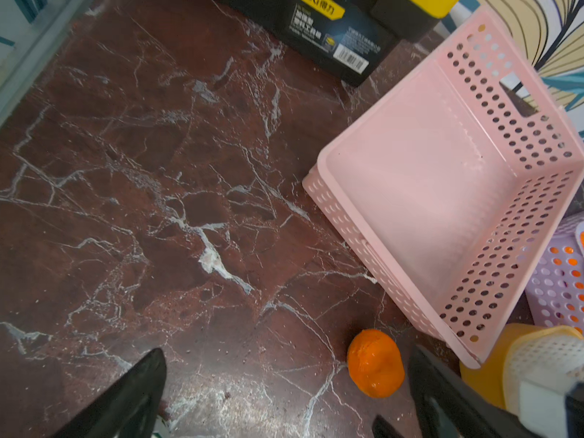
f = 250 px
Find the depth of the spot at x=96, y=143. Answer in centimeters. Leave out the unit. 24.5
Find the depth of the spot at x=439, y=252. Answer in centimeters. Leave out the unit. 35.1
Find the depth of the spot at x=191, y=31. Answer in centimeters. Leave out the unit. 28.9
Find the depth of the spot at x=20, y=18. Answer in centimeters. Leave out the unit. 26.7
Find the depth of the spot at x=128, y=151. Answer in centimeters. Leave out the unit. 25.2
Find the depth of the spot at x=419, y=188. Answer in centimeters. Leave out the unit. 35.6
